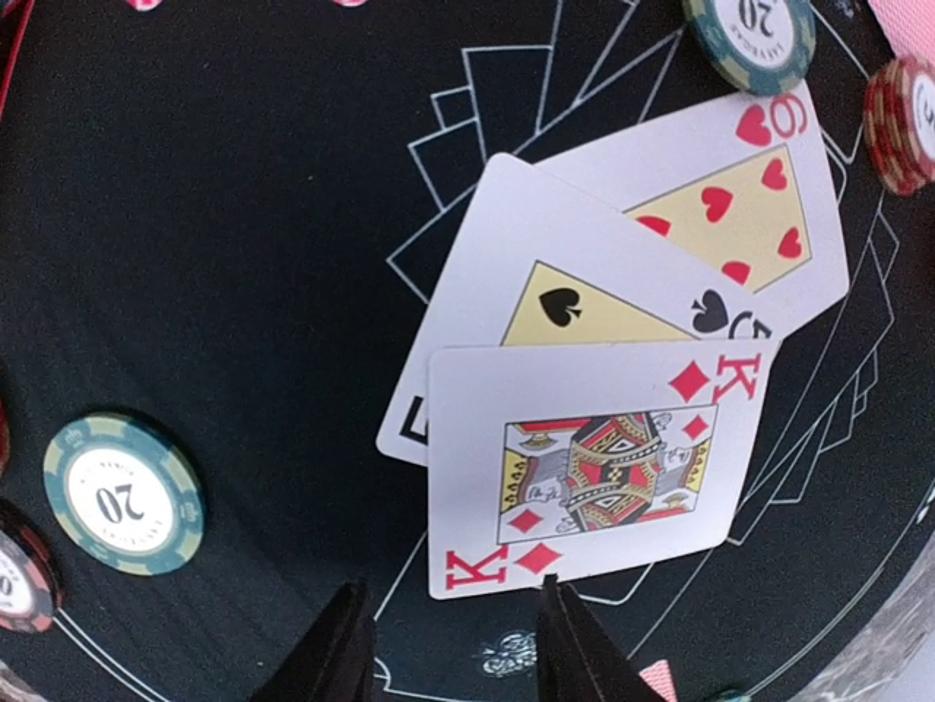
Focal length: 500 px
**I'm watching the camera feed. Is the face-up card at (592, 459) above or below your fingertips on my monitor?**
above

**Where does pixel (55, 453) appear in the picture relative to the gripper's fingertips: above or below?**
above

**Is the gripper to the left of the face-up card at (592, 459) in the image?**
yes

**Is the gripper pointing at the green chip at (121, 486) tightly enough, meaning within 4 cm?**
no

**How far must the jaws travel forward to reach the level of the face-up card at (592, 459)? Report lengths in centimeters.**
2.6

